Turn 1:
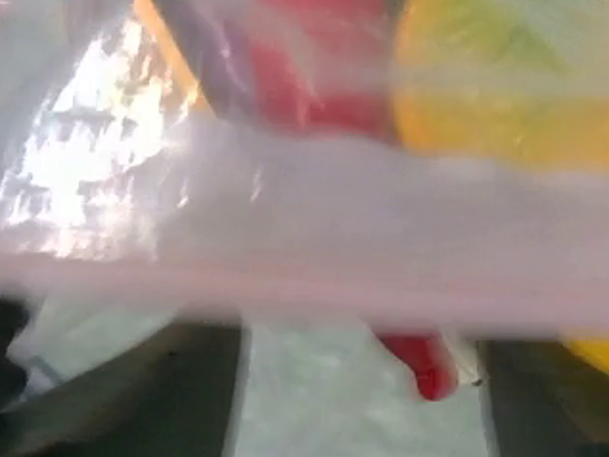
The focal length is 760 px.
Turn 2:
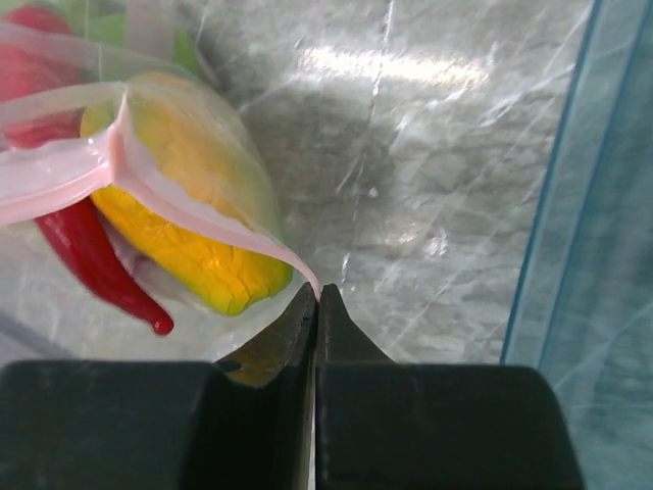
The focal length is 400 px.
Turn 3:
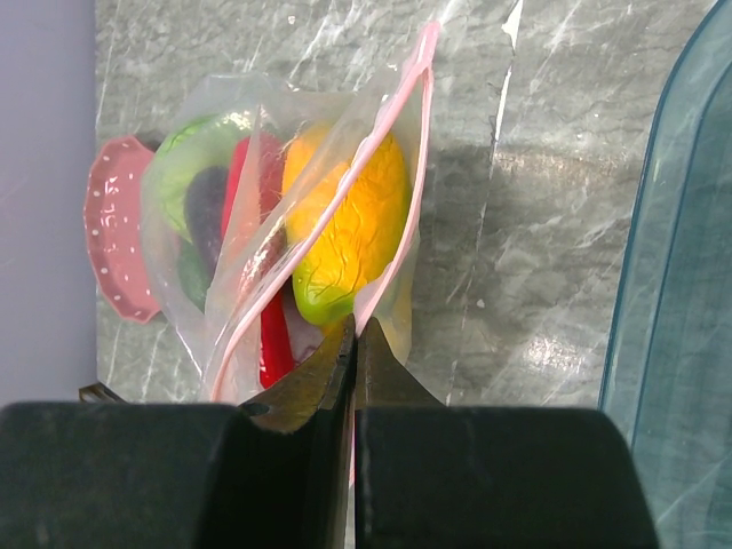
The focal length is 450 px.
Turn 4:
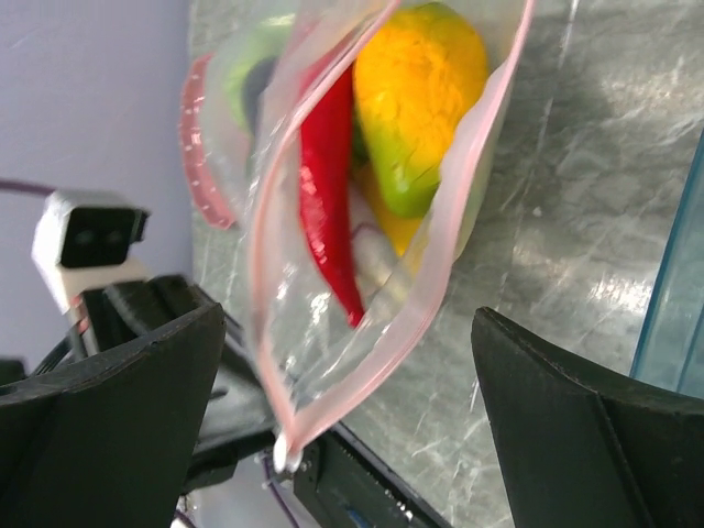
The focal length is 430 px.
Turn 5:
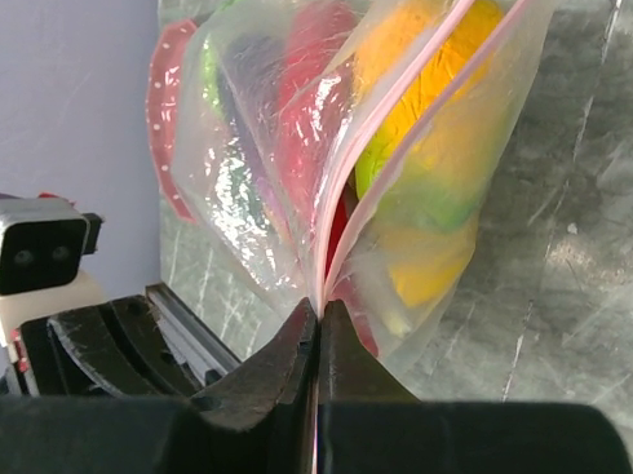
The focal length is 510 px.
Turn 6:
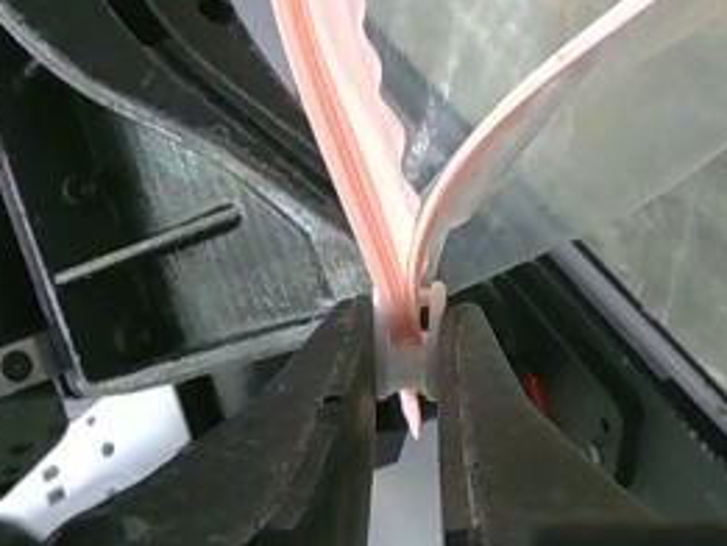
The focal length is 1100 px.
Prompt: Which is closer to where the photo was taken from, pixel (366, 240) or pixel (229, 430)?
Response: pixel (229, 430)

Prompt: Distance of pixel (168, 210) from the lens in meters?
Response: 0.188 m

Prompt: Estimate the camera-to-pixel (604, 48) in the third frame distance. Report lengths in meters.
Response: 0.225 m

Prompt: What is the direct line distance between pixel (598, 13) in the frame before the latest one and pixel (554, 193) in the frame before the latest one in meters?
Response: 0.081 m

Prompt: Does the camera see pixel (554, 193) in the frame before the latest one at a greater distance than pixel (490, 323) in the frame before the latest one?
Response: no

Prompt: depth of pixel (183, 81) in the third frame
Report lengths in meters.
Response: 0.429 m

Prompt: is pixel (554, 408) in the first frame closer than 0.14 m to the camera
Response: yes

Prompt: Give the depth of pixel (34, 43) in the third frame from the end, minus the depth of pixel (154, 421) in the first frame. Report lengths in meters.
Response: 0.388 m

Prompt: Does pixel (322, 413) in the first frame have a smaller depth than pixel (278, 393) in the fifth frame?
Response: no

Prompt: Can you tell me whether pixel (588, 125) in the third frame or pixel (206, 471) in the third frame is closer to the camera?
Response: pixel (206, 471) in the third frame

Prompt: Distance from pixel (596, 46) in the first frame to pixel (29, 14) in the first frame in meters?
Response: 0.274 m

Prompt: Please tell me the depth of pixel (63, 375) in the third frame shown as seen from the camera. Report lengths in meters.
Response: 0.598 m

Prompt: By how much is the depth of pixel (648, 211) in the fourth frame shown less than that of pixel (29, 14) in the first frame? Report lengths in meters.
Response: 0.176 m

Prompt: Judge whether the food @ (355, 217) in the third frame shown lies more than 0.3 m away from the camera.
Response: no

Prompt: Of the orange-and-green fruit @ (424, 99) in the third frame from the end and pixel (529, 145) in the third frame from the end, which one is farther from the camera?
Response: pixel (529, 145) in the third frame from the end

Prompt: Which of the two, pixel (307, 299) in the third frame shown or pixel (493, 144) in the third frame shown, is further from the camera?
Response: pixel (493, 144) in the third frame shown

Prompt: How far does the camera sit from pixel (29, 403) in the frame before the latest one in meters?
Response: 0.035 m

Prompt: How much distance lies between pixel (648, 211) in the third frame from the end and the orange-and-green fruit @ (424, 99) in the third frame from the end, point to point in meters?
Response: 0.122 m

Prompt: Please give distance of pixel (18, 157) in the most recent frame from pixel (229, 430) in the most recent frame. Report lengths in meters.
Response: 0.115 m

